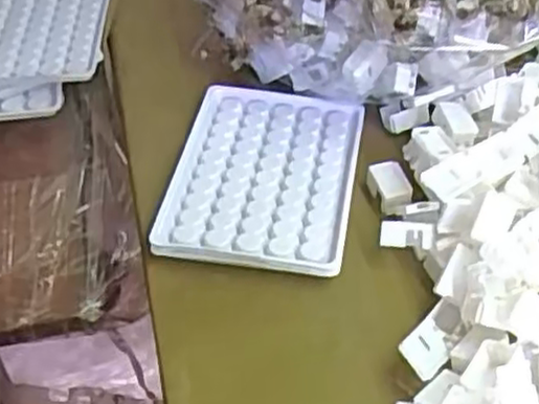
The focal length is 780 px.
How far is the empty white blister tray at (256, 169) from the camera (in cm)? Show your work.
Edge pixels: (170, 180), (350, 207)
Physical size ≈ 9.8 cm
Size in pixels = √((350 − 170)² + (207 − 180)²) = 182 px
Distance = focal length × physical size ÷ size in pixels = 780 × 9.8 ÷ 182 = 42.0 cm
